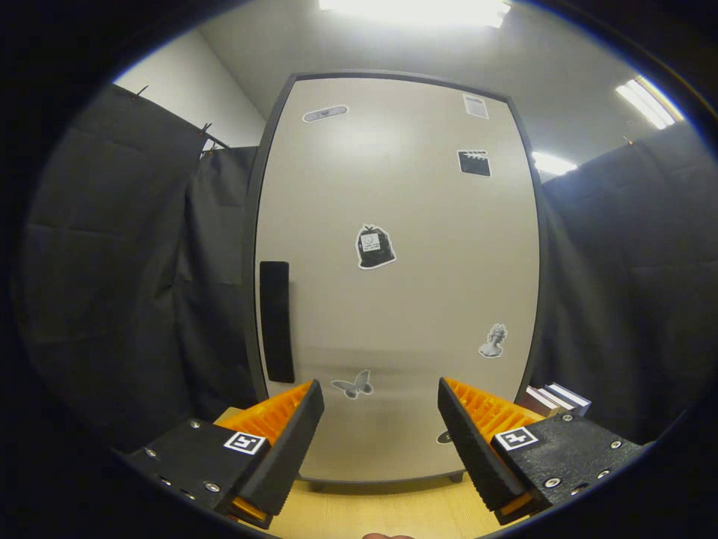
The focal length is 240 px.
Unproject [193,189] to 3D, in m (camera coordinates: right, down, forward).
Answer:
(-0.969, -0.531, 1.109)

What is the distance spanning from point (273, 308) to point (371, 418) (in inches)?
8.06

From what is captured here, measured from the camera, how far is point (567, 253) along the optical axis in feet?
2.272

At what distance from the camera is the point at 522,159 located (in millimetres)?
257

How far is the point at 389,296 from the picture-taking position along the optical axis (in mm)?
263

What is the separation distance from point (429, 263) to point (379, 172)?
13.3cm

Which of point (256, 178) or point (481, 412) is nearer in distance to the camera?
point (481, 412)

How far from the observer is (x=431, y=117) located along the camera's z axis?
0.860 feet

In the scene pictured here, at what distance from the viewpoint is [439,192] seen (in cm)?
26.1

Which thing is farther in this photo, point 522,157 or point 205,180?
point 205,180

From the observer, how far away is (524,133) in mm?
257

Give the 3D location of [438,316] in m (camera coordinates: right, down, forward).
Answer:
(0.090, 0.061, 0.262)

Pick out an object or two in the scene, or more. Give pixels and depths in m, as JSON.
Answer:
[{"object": "shut cabinet door", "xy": [395, 277], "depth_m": 0.263}]

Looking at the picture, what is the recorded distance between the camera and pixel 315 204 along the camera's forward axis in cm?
26.6

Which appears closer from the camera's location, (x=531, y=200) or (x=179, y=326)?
(x=531, y=200)

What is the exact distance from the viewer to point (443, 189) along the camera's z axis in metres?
0.261

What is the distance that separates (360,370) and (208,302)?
3.360 feet
